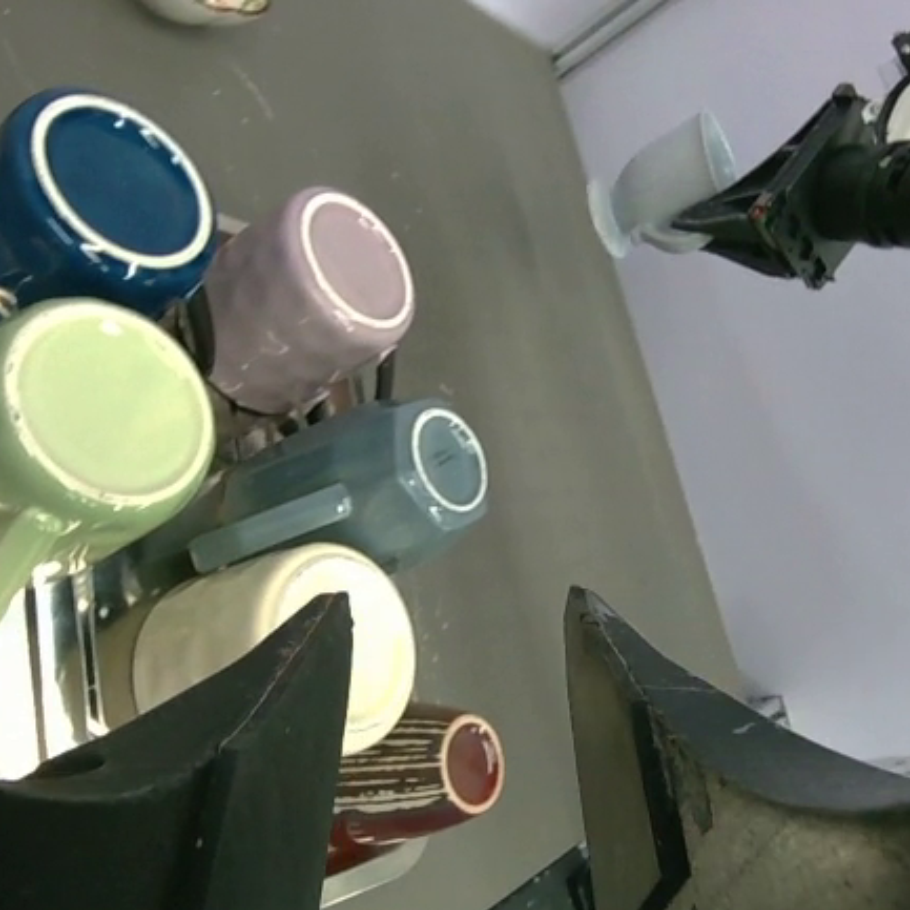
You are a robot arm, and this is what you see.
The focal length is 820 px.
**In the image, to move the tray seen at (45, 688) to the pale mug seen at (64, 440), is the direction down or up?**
Up

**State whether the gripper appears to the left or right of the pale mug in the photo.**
Right

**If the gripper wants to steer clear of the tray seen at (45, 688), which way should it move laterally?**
Right

